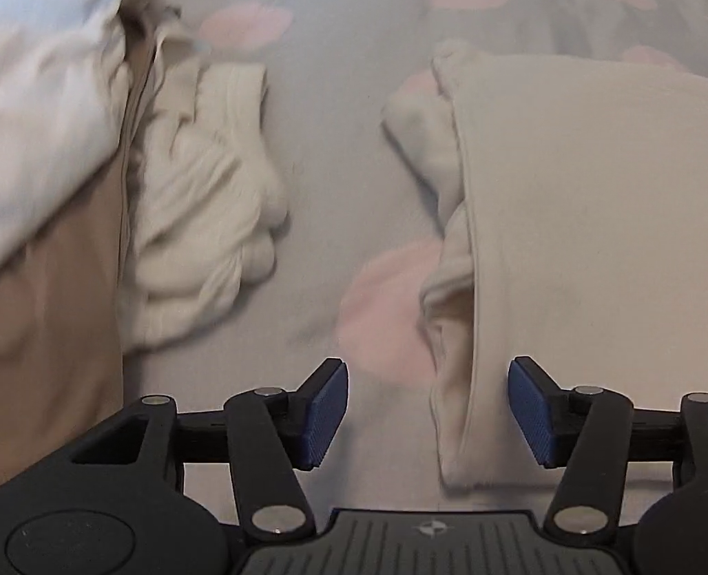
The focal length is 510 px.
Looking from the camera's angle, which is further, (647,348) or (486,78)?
(486,78)

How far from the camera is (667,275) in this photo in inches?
8.86

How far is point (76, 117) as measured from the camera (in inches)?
7.42

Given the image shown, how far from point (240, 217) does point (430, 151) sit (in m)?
0.103

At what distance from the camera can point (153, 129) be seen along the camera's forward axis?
233mm

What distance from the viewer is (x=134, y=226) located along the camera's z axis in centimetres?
21.5

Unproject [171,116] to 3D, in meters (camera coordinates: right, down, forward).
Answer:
(-0.096, -0.085, 0.246)

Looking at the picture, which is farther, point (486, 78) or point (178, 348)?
point (486, 78)

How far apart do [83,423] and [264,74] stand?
21.7 cm

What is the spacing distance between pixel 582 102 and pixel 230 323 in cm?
24.7

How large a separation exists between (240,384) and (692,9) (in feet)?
1.830

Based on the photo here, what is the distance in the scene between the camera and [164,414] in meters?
0.095

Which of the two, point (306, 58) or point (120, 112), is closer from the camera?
point (120, 112)

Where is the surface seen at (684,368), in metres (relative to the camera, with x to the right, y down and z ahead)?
(0.147, 0.039, 0.199)

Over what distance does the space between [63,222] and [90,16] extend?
0.105 metres

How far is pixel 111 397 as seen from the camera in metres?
0.189

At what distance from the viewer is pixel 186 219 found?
0.223 m

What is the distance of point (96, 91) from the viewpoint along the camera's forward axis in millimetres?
195

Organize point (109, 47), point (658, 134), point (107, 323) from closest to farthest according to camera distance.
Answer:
1. point (107, 323)
2. point (109, 47)
3. point (658, 134)

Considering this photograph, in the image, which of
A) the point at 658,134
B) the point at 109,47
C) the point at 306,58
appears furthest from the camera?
the point at 306,58

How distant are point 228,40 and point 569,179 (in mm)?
258

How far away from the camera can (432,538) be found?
0.199ft

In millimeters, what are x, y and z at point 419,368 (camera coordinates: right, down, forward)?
(27, 34, 216)
